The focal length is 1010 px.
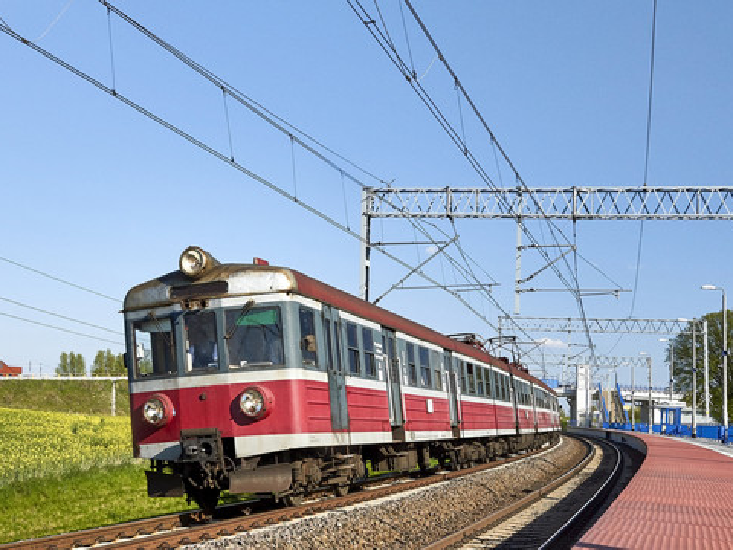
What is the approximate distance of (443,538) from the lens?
468 inches

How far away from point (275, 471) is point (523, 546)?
3228 mm

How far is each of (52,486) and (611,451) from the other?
104ft

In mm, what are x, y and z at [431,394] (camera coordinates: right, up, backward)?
(1256, -2319, -19558)

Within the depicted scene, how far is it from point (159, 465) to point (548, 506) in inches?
308

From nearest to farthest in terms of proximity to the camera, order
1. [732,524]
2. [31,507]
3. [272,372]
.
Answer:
[732,524] → [272,372] → [31,507]

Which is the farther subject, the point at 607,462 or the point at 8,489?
the point at 607,462

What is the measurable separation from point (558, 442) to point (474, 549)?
38.7 metres

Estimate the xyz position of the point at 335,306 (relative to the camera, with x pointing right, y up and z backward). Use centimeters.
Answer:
(-45, -45, -1466)

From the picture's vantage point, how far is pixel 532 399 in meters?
36.6

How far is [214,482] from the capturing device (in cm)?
1279

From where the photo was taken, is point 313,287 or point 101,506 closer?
point 313,287

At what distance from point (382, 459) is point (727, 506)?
6.24 meters

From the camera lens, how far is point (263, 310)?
13130 millimetres

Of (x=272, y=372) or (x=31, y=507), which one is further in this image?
(x=31, y=507)

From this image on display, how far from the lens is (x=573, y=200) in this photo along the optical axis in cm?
3191

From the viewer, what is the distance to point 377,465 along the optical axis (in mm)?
17335

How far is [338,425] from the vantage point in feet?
46.7

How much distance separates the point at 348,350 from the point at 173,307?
2866 mm

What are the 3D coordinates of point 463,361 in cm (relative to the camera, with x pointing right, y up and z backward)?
(223, -198, -2319)

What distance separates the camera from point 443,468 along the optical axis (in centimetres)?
2293

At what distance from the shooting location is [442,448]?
861 inches

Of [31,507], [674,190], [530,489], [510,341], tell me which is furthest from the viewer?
[510,341]
